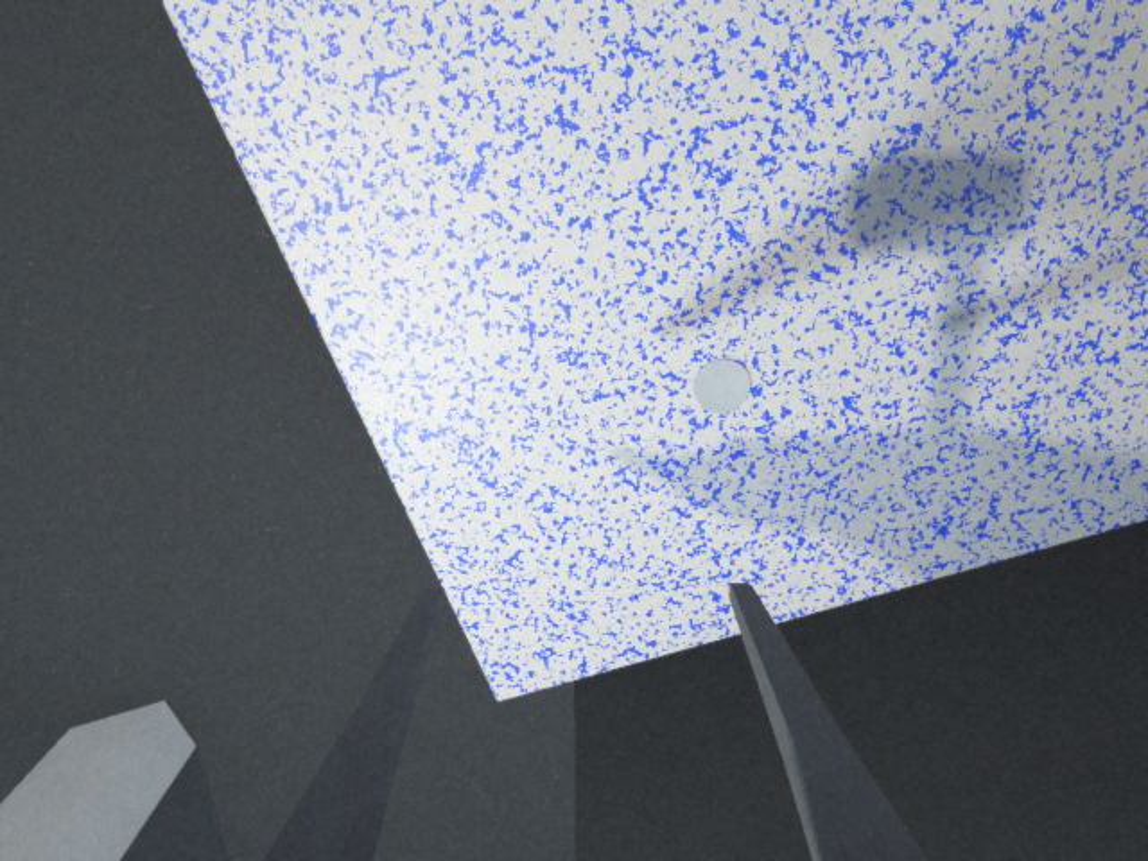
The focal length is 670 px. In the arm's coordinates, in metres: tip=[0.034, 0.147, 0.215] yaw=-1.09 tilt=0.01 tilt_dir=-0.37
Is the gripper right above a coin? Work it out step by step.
Coin: at (721, 386)
Going straight down, the gripper lands at: (580, 423)
Offset right in the image ≈ 0.064 m
Offset up in the image ≈ 0.017 m
Image right, in the arm's axes = (cos(yaw), sin(yaw)) = (cos(-1.09), sin(-1.09)) = (0.462, -0.887)
Image up, in the arm's axes = (-sin(yaw), cos(yaw)) = (0.887, 0.462)
Move = offset right * image right + offset up * image up = 0.064 * (0.462, -0.887) + 0.017 * (0.887, 0.462) = (0.045, -0.049) m
New position = tip + move = (0.034, 0.147) + (0.045, -0.049) = (0.079, 0.098) m
Length of the move = sqrt(0.045^2 + (-0.049)^2) = 0.067 m
Lined up (within 0.02 m)? 0.067 >= 0.02, so no
